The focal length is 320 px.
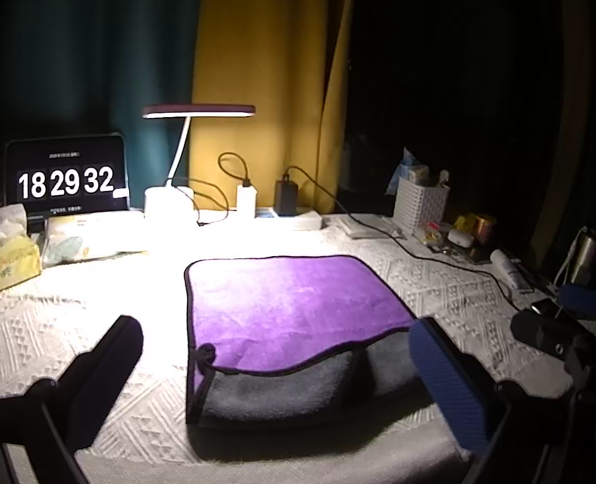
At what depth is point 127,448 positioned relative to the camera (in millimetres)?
193

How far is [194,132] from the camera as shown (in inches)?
22.95

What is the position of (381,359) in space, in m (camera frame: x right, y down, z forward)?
(0.094, 0.130, 0.331)

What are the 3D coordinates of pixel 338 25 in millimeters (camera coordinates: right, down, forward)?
(87, -416, 517)

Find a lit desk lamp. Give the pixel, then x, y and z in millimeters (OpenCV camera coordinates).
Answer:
(179, 150), at (-212, -164, 533)

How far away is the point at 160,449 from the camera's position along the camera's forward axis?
20.3 centimetres

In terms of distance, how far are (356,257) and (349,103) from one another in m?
0.344

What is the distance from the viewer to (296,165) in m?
0.668

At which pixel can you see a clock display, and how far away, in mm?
[65, 178], 464 mm

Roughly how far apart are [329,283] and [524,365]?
0.319 metres

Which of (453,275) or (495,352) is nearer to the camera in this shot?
(495,352)

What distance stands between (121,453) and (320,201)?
638 millimetres

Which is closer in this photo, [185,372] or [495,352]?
[185,372]

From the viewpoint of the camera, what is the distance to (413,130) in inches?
29.04

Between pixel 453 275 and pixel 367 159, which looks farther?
pixel 367 159

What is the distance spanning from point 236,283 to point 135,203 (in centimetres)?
30.3

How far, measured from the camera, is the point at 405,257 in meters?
0.601

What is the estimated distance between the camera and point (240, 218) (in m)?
0.612

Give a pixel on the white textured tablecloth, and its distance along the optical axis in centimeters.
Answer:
[39, 342], 25.7 centimeters

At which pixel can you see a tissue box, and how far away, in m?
[2,262], 0.293 m

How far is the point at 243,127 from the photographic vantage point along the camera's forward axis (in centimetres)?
59.9
